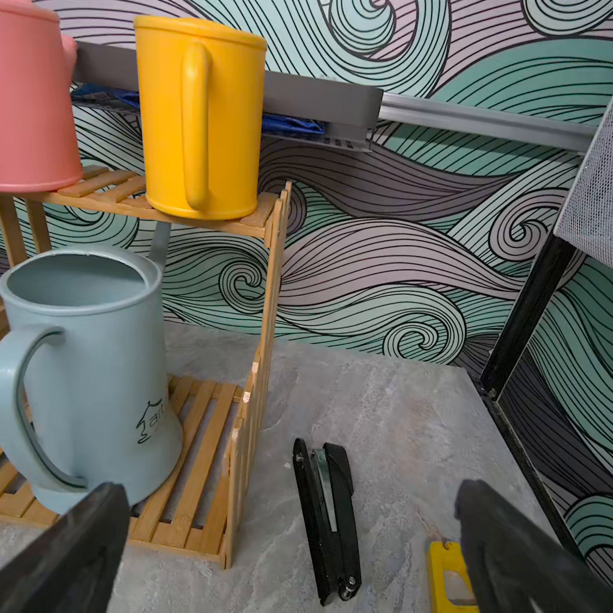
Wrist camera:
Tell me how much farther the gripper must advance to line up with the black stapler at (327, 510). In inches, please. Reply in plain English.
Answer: The black stapler at (327, 510) lies ahead of the gripper tips, along the gripper axis, by 6.5 inches.
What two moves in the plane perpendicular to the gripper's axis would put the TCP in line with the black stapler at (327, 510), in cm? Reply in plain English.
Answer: To line the gripper up with the black stapler at (327, 510) in its own frame, it should move 4.2 centimetres to the right and 24.9 centimetres down.
